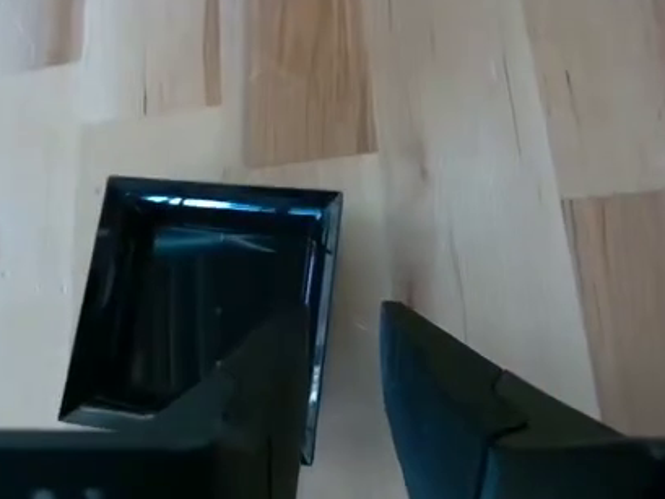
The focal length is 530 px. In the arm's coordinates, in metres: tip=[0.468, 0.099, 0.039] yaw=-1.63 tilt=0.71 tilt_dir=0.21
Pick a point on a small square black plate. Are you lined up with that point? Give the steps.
Small square black plate: at (215, 254)
Spot straight below the gripper: (366, 344)
Gap right in the image ≈ -0.038 m
Gap up in the image ≈ 0.024 m
Image right, in the arm's axes = (cos(yaw), sin(yaw)) = (cos(-1.63), sin(-1.63)) = (-0.059, -0.998)
Image up, in the arm's axes = (-sin(yaw), cos(yaw)) = (0.998, -0.059)
Move = gap right × image right + gap up × image up = -0.038 × (-0.059, -0.998) + 0.024 × (0.998, -0.059) = (0.026, 0.037) m
Goal = tip + move = (0.468, 0.099) + (0.026, 0.037) = (0.494, 0.136) m
Length of the move = √(0.026² + 0.037²) = 0.045 m
Lined up (within 0.02 m)? 0.045 ≥ 0.02, so no
